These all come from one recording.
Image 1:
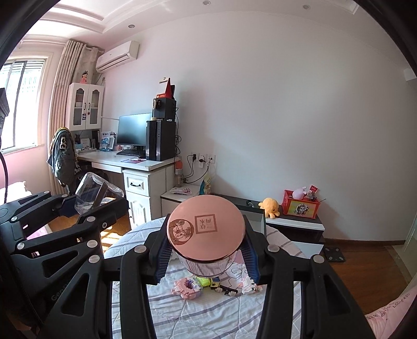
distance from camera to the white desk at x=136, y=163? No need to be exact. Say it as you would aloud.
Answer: one hundred twenty-eight centimetres
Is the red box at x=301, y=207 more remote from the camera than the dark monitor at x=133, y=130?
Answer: no
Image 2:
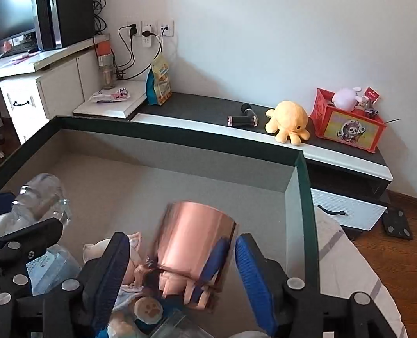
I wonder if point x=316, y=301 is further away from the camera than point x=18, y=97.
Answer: no
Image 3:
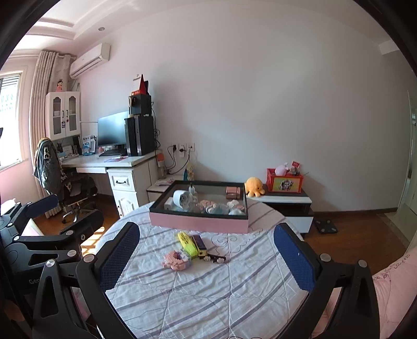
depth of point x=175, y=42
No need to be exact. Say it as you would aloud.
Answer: one hundred twenty-four centimetres
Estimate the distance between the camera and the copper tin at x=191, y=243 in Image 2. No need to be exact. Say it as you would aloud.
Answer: nine centimetres
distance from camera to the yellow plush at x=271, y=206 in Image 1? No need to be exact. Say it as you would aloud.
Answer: one hundred nineteen centimetres
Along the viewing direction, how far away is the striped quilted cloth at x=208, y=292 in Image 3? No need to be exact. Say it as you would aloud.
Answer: twenty-four centimetres
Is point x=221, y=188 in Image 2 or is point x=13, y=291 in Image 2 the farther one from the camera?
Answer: point x=221, y=188 in Image 2
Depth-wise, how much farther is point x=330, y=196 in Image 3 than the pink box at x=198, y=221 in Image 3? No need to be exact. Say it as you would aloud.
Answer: one hundred one centimetres
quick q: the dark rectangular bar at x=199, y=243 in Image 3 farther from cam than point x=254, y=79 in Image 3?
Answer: no
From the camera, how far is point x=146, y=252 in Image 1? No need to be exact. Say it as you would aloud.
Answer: seven centimetres
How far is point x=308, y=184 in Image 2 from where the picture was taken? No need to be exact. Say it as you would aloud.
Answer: eighteen centimetres
